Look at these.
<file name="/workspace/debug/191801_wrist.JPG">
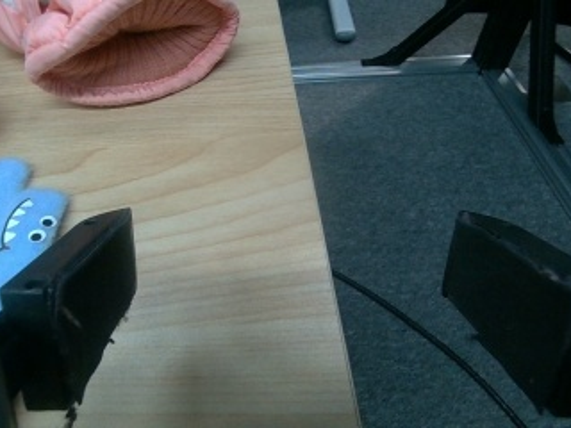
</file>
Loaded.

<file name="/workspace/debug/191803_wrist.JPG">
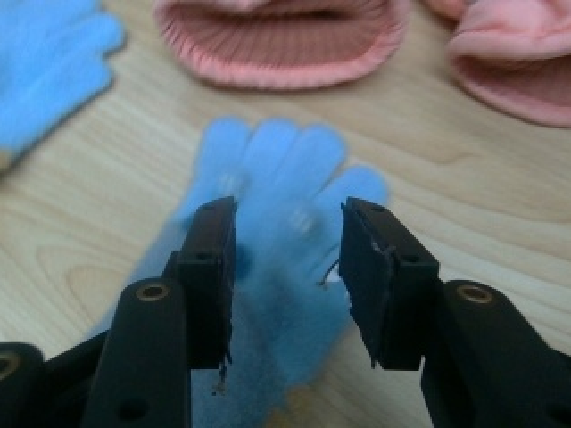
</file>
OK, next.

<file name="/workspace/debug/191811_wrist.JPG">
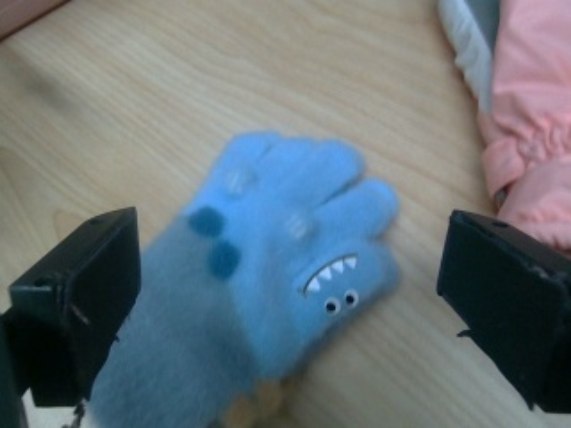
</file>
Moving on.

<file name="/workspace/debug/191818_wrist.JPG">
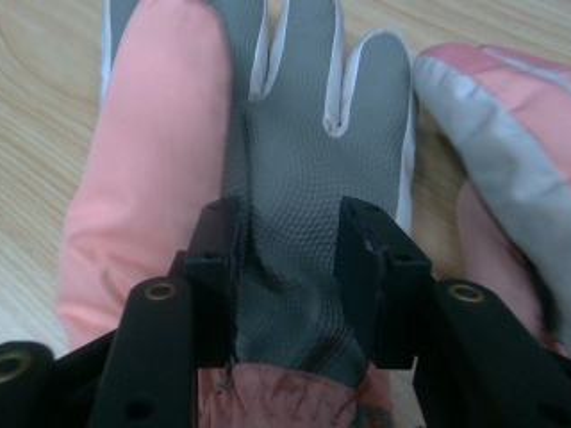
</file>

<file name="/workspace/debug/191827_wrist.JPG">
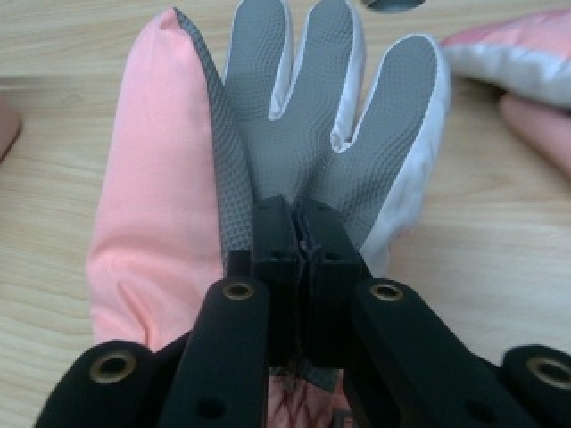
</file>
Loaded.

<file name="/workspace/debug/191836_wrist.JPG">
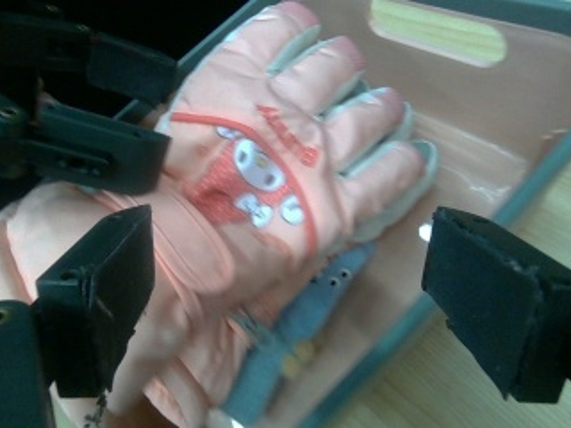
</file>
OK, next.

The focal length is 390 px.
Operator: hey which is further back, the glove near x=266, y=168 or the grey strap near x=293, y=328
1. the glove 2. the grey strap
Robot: 2
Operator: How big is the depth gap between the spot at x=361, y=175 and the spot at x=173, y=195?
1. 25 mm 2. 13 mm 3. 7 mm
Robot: 1
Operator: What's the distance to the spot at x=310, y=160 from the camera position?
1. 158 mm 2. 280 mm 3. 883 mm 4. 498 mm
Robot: 1
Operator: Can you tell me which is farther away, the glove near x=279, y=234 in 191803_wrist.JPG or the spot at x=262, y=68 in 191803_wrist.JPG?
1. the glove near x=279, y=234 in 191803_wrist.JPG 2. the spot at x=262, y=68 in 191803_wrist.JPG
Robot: 2
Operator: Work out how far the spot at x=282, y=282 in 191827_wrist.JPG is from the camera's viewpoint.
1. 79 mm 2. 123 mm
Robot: 1
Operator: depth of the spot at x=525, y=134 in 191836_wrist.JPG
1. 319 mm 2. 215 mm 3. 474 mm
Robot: 2
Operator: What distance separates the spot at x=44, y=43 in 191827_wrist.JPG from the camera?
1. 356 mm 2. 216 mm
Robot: 1
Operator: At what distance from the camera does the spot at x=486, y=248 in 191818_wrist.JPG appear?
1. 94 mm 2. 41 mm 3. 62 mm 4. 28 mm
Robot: 1
